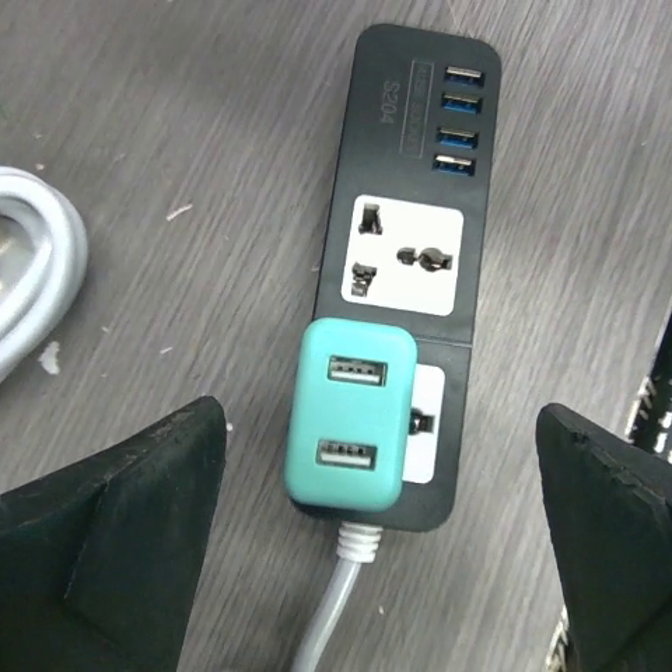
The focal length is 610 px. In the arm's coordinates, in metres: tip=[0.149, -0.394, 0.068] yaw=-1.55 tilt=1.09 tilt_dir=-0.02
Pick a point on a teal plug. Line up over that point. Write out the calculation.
Teal plug: at (357, 356)
Where the gripper would land: (378, 412)
Offset right in the image ≈ -0.007 m
Offset up in the image ≈ 0.010 m
Image right, in the arm's axes = (cos(yaw), sin(yaw)) = (cos(-1.55), sin(-1.55)) = (0.021, -1.000)
Image up, in the arm's axes = (-sin(yaw), cos(yaw)) = (1.000, 0.021)
Move = offset right × image right + offset up × image up = -0.007 × (0.021, -1.000) + 0.010 × (1.000, 0.021) = (0.010, 0.007) m
Target = tip + move = (0.149, -0.394) + (0.010, 0.007) = (0.159, -0.387) m
Distance to move = √(0.010² + 0.007²) = 0.012 m
Lined up to begin with (within 0.02 m)? 0.012 < 0.02, so yes
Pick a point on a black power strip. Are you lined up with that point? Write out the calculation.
Black power strip: at (403, 248)
Where the gripper would land: (378, 412)
Offset right in the image ≈ 0.008 m
Offset up in the image ≈ 0.052 m
Image right, in the arm's axes = (cos(yaw), sin(yaw)) = (cos(-1.55), sin(-1.55)) = (0.021, -1.000)
Image up, in the arm's axes = (-sin(yaw), cos(yaw)) = (1.000, 0.021)
Move = offset right × image right + offset up × image up = 0.008 × (0.021, -1.000) + 0.052 × (1.000, 0.021) = (0.052, -0.007) m
Target = tip + move = (0.149, -0.394) + (0.052, -0.007) = (0.201, -0.401) m
Distance to move = √(0.052² + (-0.007)²) = 0.052 m
Lined up (within 0.02 m)? 0.052 ≥ 0.02, so no
